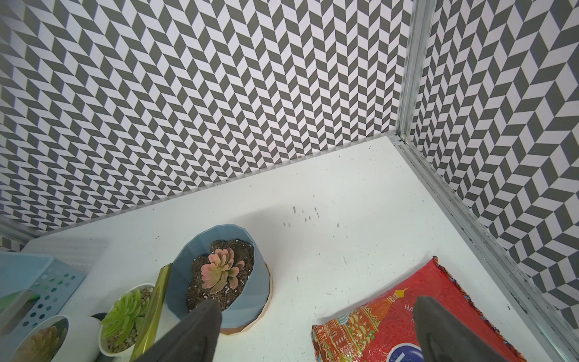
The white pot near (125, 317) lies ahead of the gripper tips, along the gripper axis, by 0.118 m.
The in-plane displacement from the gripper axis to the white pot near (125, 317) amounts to 0.257 m to the left and 0.196 m down.
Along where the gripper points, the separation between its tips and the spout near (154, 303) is 0.112 m.
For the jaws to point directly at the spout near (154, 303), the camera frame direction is down.
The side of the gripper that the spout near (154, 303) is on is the left.
